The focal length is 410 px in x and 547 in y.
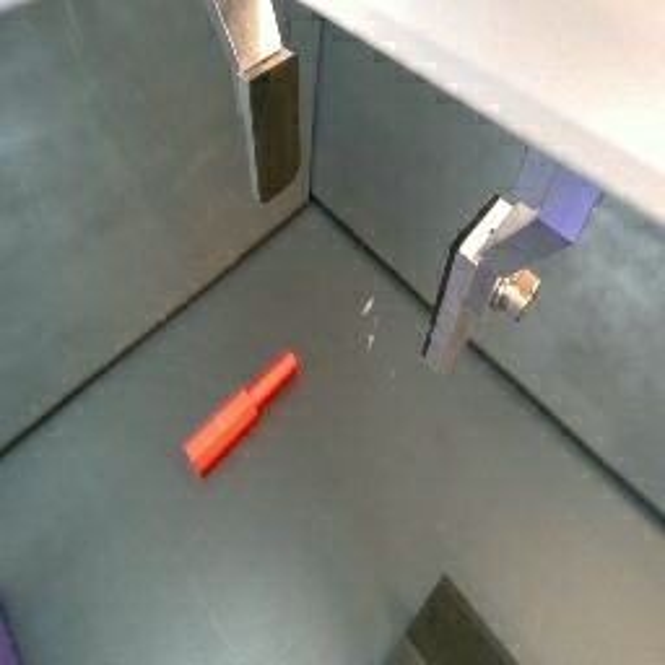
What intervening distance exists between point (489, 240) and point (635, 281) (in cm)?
26.5

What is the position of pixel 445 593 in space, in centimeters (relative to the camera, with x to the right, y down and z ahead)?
(7.0, 11.3, 23.5)

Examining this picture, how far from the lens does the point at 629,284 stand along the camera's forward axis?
0.30m

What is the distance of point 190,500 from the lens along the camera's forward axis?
29.6 centimetres

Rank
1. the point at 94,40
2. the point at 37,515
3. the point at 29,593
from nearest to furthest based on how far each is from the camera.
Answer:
1. the point at 29,593
2. the point at 37,515
3. the point at 94,40

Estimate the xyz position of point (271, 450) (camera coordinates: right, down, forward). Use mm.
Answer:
(-41, 67, 315)

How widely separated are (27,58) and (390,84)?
30.4cm

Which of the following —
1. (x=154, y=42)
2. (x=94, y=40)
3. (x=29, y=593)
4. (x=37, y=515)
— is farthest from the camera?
(x=154, y=42)

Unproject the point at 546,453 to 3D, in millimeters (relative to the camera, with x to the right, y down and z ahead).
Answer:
(173, 69, 315)

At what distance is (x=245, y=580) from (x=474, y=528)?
0.16m

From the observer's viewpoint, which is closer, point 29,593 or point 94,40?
point 29,593

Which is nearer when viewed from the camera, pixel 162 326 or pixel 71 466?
pixel 71 466

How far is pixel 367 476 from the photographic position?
30.6 centimetres

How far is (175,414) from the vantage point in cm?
32.8

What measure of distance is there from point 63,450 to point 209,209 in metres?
0.19

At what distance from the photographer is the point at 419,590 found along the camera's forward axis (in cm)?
26.9

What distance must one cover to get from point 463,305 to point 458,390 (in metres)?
0.24

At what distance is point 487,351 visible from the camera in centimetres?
35.0

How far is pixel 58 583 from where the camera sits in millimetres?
270

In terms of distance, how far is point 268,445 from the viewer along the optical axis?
0.32 meters

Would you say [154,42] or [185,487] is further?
[154,42]

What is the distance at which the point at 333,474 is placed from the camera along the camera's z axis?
0.31 meters

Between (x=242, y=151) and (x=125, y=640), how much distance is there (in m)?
0.32
